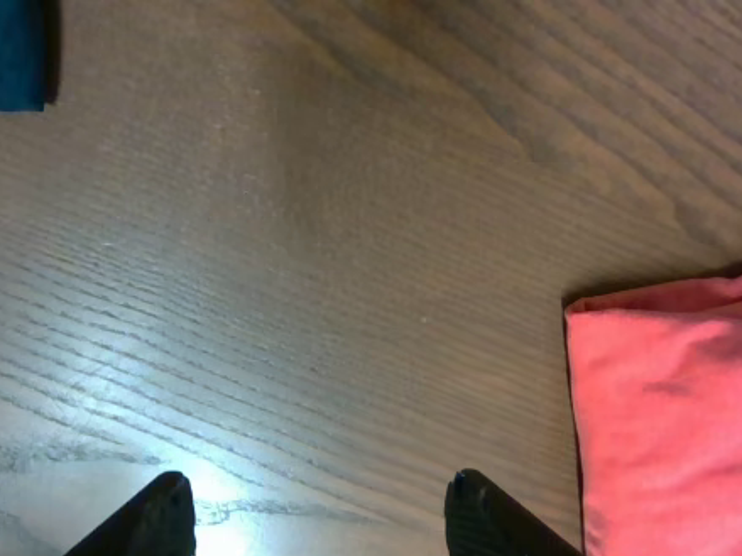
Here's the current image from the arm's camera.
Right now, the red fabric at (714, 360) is 9.7 inches from the gripper tips.
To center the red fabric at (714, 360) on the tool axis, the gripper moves 7.3 inches right and 2.5 inches down.
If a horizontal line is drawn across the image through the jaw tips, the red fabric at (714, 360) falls above it.
